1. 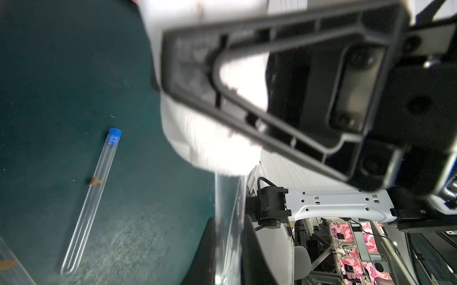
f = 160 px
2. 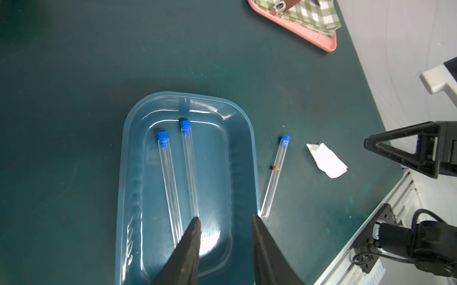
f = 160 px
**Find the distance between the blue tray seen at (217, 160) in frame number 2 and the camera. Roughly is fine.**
27cm

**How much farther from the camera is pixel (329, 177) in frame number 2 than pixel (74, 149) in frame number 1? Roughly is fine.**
18cm

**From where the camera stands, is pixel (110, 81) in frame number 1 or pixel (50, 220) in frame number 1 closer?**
pixel (50, 220) in frame number 1

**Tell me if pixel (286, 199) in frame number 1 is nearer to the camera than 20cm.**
no

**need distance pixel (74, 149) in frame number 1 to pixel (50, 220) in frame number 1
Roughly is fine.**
7cm

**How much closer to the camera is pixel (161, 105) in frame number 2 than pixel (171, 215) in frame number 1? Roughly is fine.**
7cm

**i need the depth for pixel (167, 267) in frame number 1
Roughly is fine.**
25cm

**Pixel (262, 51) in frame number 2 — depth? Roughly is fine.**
36cm

